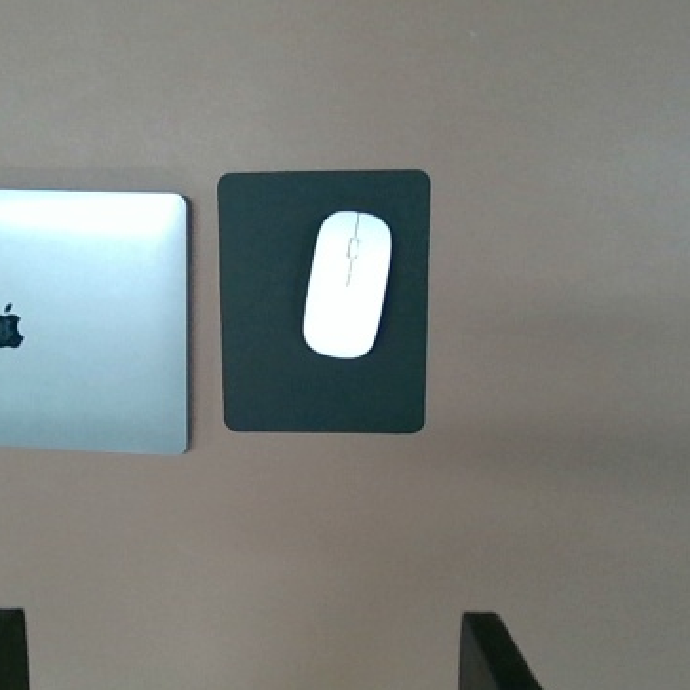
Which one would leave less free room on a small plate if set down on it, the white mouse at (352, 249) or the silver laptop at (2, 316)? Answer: the silver laptop
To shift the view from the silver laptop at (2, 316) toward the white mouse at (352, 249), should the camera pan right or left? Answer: right
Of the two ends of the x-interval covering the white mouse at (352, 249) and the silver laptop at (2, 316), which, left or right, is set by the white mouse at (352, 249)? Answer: right
